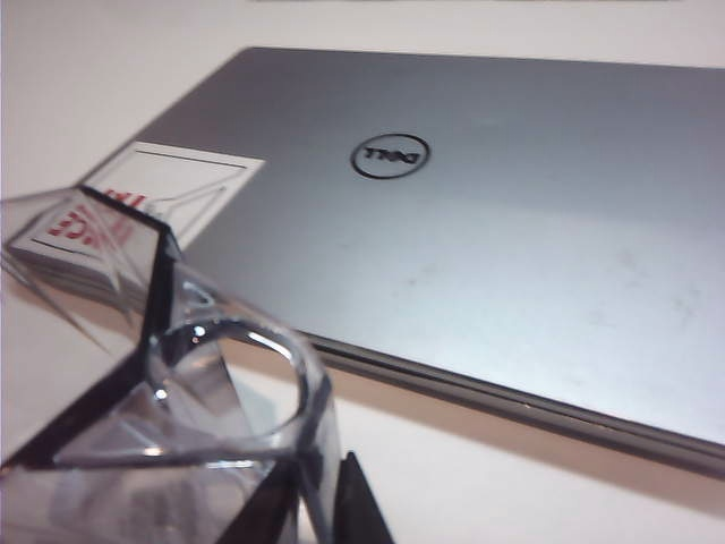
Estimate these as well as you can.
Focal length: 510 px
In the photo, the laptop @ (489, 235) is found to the right of the gripper.
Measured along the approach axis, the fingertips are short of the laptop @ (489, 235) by 12.5 centimeters.
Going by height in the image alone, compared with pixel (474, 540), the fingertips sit higher.
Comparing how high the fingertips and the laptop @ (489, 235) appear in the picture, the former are lower.
